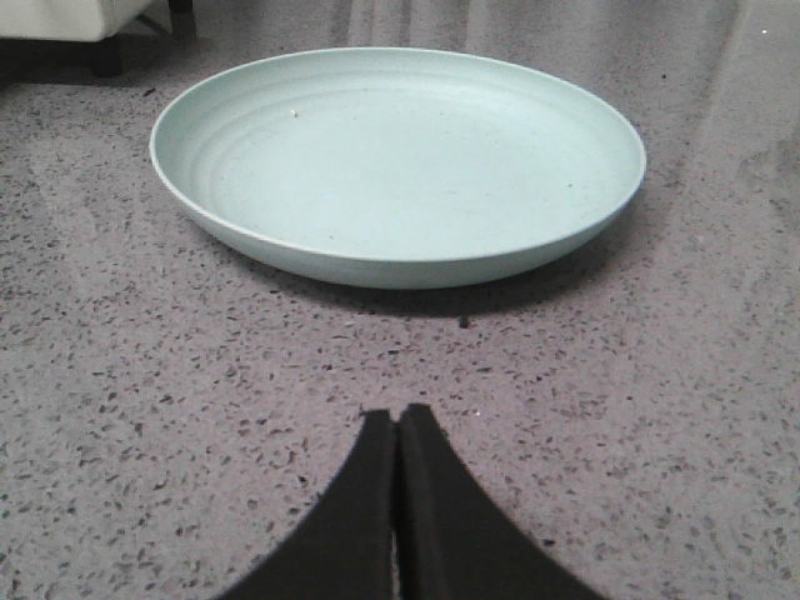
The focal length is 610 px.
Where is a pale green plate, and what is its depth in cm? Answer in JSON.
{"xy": [370, 168], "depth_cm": 27.9}
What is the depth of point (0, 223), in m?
0.240
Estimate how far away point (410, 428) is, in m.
0.102
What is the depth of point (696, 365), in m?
0.191
